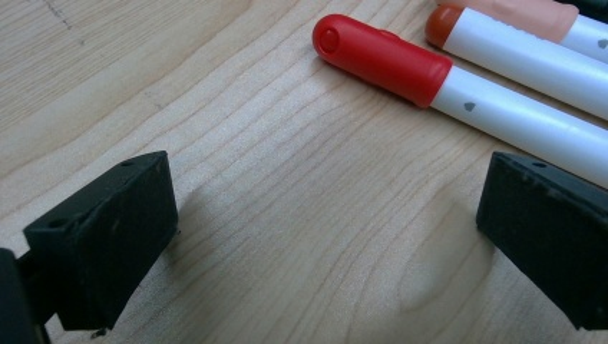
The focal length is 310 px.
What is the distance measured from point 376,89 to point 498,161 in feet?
0.17

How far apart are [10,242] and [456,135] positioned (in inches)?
5.73

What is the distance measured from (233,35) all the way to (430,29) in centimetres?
7.5

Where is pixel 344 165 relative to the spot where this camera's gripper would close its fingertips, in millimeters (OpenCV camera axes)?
(4, -4, -8)

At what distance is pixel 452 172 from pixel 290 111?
5.9 cm

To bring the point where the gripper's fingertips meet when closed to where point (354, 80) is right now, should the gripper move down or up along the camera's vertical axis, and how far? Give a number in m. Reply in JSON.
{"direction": "up", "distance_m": 0.036}

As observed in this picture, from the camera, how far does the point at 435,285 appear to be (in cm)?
9.0

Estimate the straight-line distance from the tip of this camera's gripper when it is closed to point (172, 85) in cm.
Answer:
6.7

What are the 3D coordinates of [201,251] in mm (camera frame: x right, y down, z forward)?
(-31, 24, 93)

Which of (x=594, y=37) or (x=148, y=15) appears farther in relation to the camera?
(x=148, y=15)

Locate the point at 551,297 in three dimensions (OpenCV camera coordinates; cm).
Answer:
(5.2, 2.6, 6.5)

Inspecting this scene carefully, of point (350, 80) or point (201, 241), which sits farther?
point (350, 80)

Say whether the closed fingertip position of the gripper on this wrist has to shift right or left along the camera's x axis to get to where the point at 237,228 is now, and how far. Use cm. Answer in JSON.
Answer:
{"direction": "left", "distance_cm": 3.0}

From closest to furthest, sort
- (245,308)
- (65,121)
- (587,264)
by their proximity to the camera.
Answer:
1. (587,264)
2. (245,308)
3. (65,121)

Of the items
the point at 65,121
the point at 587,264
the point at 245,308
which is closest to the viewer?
the point at 587,264

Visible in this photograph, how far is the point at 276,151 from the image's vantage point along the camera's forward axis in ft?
0.34

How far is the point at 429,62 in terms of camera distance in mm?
99

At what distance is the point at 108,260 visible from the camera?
0.06 metres

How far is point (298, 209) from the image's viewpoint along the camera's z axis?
0.10 m

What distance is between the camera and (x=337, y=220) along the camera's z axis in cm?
9.7

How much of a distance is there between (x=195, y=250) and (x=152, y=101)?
2.23 inches

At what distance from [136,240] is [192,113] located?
0.06 m

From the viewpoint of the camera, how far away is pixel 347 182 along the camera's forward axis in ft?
0.33

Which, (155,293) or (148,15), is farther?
(148,15)

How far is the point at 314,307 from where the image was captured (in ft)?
0.29

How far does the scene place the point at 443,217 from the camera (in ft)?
0.32

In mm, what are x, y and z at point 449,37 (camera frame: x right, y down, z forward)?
(52, -48, 111)
